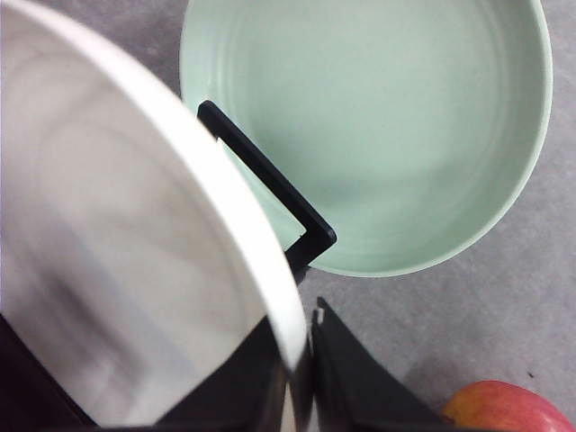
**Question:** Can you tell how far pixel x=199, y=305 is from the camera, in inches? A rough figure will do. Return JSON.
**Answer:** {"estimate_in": 6}

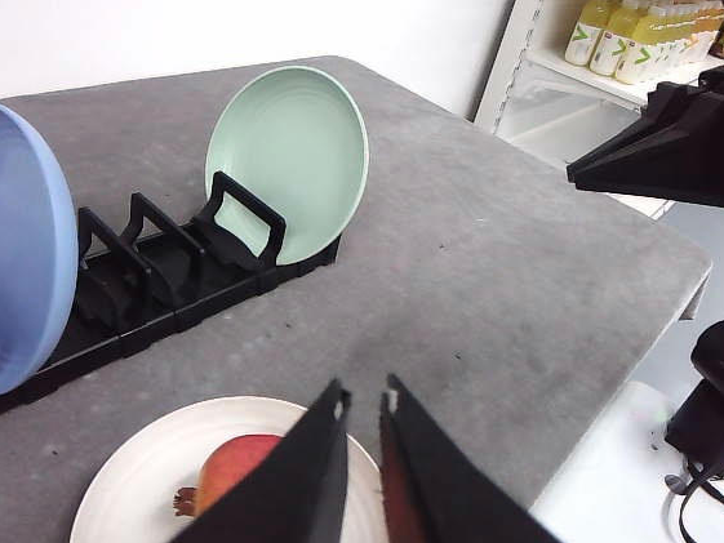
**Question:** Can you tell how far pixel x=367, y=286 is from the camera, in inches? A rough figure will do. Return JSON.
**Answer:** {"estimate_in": 25}

